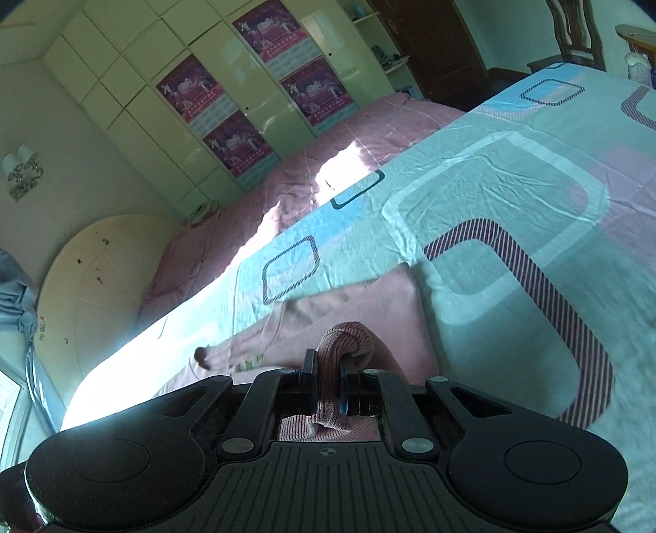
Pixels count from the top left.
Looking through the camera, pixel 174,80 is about 1.71 m away.
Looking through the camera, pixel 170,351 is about 0.53 m away.
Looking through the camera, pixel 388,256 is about 0.36 m away.
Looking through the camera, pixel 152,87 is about 1.70 m away.
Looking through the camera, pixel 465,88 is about 2.33 m away.
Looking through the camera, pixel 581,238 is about 0.22 m away.
